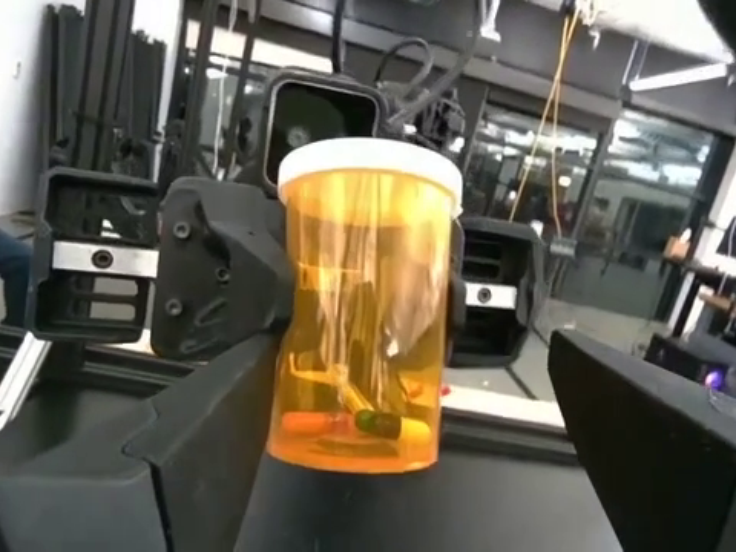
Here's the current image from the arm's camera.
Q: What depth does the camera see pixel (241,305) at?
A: about 0.12 m
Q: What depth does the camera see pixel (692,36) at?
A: about 4.08 m
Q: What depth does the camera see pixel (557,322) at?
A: about 4.50 m
